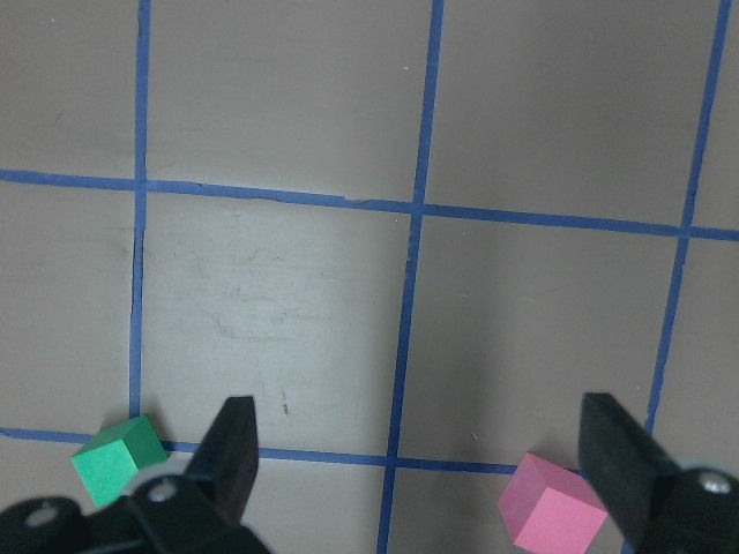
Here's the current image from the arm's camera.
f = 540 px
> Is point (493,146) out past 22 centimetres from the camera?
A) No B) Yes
B) Yes
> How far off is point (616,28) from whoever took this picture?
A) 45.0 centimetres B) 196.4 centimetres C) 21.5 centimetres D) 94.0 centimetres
A) 45.0 centimetres
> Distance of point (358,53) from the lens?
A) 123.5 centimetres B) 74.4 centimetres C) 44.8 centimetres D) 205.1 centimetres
C) 44.8 centimetres
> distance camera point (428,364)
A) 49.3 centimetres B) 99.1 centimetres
A) 49.3 centimetres
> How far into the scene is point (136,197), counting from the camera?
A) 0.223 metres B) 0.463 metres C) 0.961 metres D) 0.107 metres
B) 0.463 metres
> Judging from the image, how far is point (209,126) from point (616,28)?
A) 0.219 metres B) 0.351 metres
B) 0.351 metres
